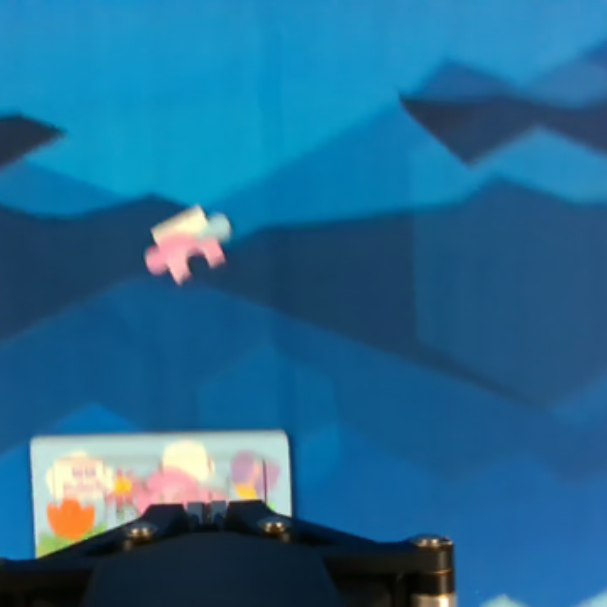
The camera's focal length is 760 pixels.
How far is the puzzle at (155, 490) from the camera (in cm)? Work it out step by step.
Actual span ≈ 15.0 cm
Endpoints: (32, 497), (288, 483)
Span in the image = √((288 − 32)² + (497 − 483)²) = 256 px
Distance from the camera = focal length × actual span ÷ span in the image = 760 × 15.0 ÷ 256 = 44.5 cm
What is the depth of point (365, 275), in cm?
42.7
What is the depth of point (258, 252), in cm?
42.8
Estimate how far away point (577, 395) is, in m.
0.43
